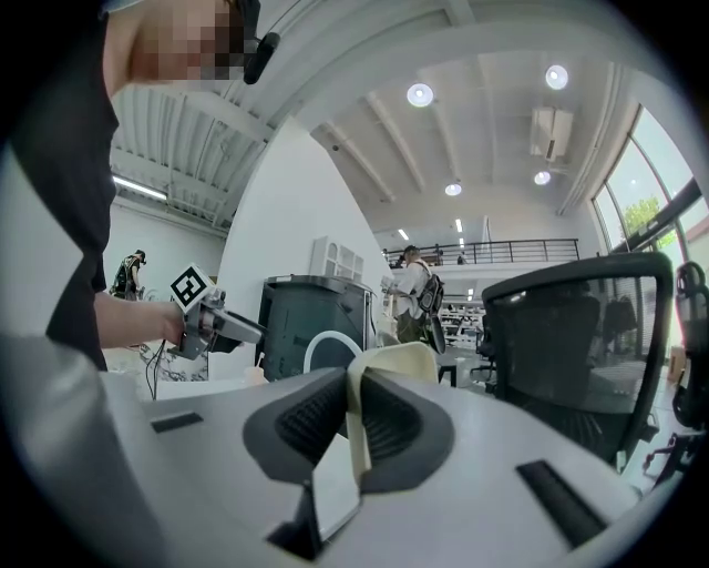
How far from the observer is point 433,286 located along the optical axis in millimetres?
1717

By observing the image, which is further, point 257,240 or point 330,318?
point 257,240

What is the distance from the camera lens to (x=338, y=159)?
16.524 ft

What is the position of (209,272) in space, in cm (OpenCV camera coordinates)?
(-346.9, -25.0, 318.0)

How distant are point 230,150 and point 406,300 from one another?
2842 millimetres

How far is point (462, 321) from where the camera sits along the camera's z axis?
526.3cm

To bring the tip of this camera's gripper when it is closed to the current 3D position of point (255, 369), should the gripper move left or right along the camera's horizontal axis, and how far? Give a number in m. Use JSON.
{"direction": "left", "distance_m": 0.431}

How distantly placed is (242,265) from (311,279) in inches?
17.44

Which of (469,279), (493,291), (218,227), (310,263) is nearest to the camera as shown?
(493,291)

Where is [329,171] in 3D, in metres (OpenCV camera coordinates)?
(-0.483, -1.965, 2.599)

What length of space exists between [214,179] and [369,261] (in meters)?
3.183

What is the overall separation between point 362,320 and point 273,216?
0.861 meters

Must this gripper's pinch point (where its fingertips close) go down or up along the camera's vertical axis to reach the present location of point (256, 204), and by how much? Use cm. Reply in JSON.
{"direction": "up", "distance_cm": 52.8}

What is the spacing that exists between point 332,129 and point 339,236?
433.7cm

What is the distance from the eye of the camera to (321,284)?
2.516 feet

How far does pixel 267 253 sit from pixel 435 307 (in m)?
1.730

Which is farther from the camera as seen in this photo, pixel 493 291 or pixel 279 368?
pixel 279 368

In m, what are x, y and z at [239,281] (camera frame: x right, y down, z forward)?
(-0.654, -0.009, 0.819)

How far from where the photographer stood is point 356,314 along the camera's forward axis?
0.881 metres

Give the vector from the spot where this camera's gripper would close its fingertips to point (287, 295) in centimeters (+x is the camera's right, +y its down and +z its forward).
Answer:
(-37.4, 1.7, 76.7)

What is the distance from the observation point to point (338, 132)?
425.7 centimetres

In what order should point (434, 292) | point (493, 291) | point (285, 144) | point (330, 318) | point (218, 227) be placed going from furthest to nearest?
point (218, 227), point (434, 292), point (285, 144), point (330, 318), point (493, 291)

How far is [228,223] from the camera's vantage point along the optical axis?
9.853ft

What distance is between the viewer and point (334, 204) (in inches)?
104.50

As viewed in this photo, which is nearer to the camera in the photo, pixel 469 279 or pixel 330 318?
pixel 330 318

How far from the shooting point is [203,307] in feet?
0.744

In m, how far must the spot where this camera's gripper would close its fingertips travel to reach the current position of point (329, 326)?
0.676
